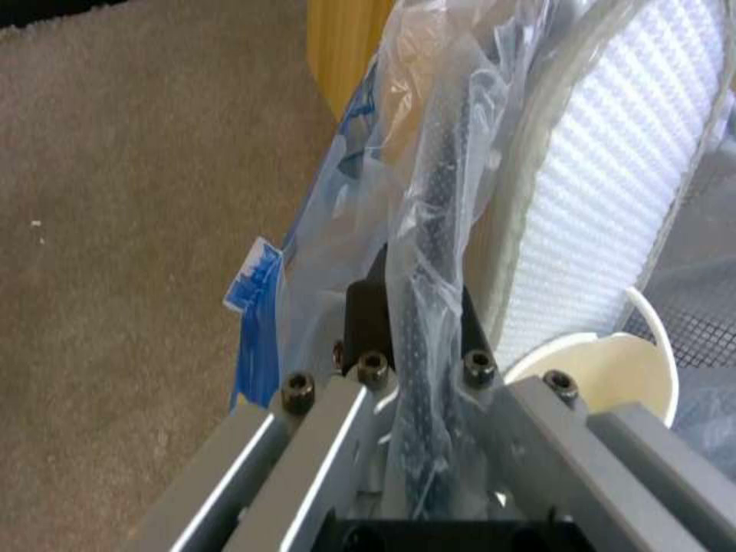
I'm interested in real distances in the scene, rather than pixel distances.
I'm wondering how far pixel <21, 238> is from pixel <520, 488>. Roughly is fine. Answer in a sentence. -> The Euclidean distance from pixel <520, 488> to pixel <21, 238> measures 68 cm.
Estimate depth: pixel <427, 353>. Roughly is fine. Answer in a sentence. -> Along the camera's viewing axis, pixel <427, 353> is 10 cm out.
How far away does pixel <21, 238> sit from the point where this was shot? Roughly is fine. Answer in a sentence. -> Pixel <21, 238> sits 52 cm from the camera.
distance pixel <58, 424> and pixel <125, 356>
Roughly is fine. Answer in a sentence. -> Pixel <58, 424> and pixel <125, 356> are 9 cm apart.
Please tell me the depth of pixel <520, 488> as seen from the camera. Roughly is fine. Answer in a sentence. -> The distance between the lens and pixel <520, 488> is 8 cm.
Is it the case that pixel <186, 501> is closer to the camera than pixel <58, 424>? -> Yes
